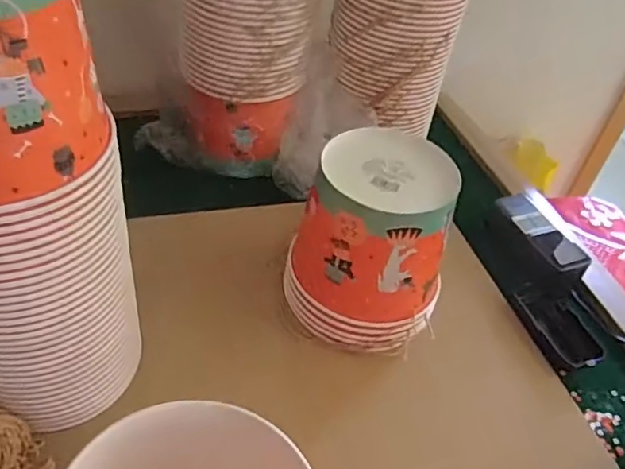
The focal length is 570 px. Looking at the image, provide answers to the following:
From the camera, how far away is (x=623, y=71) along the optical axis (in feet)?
4.20

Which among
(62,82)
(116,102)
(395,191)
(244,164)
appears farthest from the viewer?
(116,102)

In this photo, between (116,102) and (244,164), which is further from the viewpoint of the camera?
(116,102)

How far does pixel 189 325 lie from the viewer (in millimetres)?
605

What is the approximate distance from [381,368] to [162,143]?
438mm

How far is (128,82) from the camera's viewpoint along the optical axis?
914mm

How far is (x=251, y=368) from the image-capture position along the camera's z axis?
1.932ft

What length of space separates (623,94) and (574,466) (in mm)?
1030

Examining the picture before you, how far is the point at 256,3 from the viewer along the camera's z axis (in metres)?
0.61

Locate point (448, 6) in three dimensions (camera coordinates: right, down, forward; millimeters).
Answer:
(162, -273, 695)

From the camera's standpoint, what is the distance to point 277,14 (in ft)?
2.06

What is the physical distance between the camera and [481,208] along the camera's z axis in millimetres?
739

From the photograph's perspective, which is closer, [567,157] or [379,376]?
[379,376]

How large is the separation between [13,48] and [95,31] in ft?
2.16

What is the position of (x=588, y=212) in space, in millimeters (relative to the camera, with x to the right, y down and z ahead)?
(509, -40, 1089)

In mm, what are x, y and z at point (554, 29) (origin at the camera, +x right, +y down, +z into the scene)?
(538, -456, 1307)

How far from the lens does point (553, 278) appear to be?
0.68 m

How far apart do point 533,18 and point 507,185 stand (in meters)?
0.67

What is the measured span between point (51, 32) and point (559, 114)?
4.296 feet

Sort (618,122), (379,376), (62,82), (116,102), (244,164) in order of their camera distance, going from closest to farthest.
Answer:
(62,82), (379,376), (244,164), (116,102), (618,122)

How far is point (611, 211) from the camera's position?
1.09m

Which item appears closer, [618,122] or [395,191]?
[395,191]

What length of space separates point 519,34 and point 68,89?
4.122 feet
